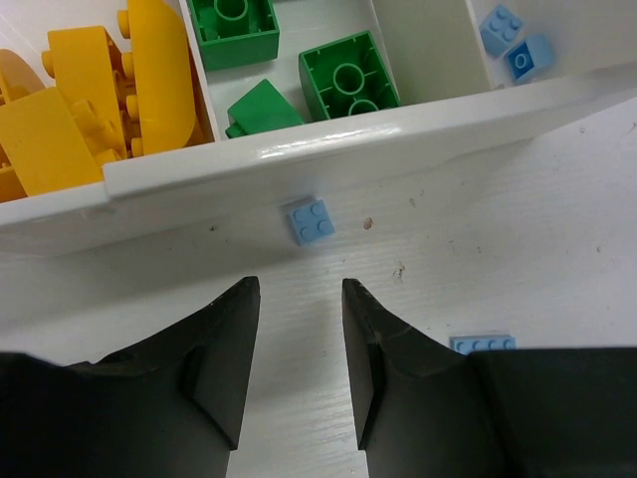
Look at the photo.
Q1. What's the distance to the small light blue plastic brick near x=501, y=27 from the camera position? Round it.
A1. 19 cm.

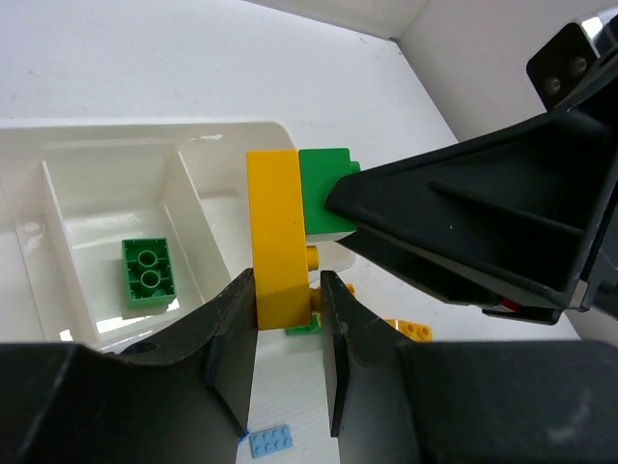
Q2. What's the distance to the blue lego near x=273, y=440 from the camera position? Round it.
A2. 28 cm.

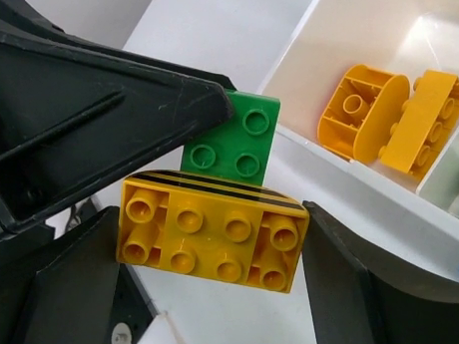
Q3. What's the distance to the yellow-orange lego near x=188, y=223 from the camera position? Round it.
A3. 12 cm.

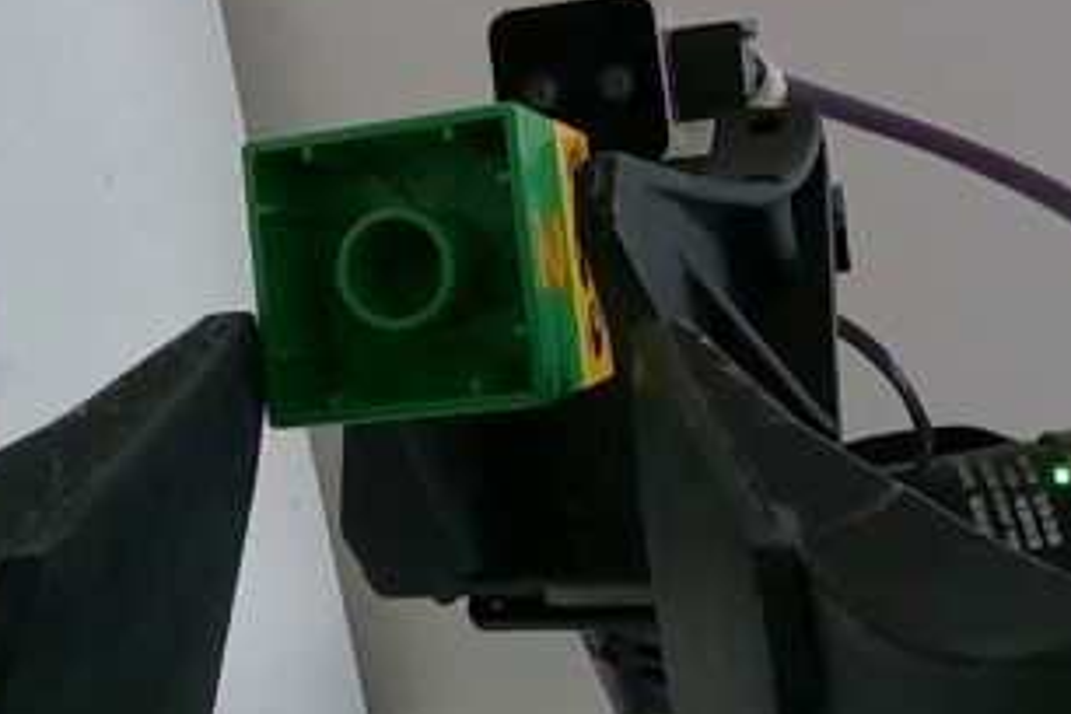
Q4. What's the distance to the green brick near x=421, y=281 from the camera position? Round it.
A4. 15 cm.

